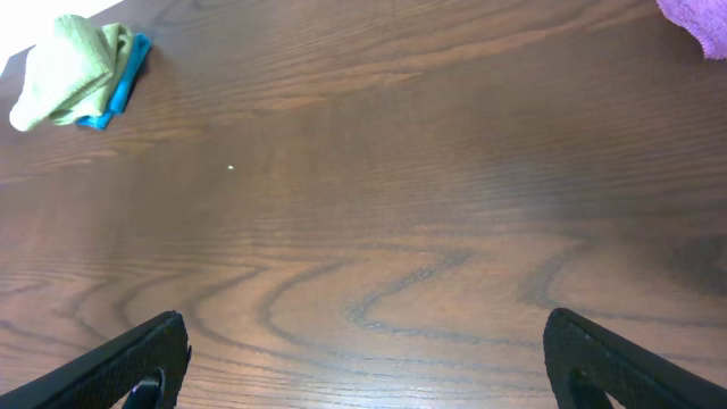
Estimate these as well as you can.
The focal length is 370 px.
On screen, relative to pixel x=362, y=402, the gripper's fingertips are higher.
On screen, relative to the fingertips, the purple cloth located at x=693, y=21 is higher.
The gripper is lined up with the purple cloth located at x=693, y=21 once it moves 9.3 inches right and 3.2 inches up.
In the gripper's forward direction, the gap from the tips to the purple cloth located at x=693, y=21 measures 8.7 inches.
